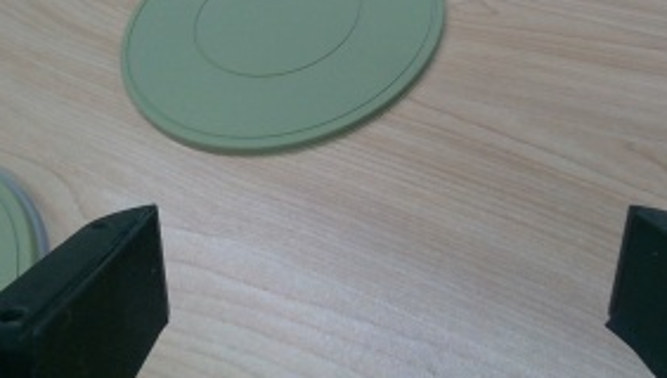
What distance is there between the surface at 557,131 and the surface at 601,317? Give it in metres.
I get 0.074 metres.
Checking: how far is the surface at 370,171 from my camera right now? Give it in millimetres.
Roughly 204 millimetres.
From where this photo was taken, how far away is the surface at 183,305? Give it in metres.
Close to 0.188 metres.
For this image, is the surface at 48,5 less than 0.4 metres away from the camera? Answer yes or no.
Yes
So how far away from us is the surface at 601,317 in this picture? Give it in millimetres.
Close to 163 millimetres.
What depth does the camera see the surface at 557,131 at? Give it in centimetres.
The camera is 20.0 centimetres from the surface at 557,131.
